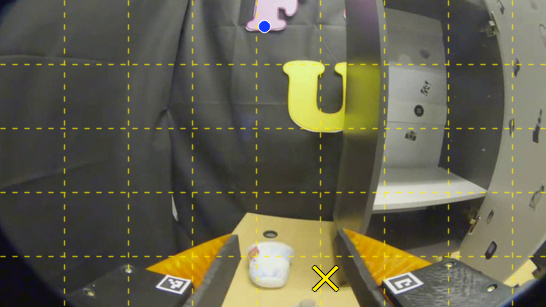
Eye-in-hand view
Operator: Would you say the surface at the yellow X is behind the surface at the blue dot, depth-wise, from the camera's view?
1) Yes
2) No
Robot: 2
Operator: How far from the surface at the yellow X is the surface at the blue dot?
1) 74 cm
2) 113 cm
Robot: 2
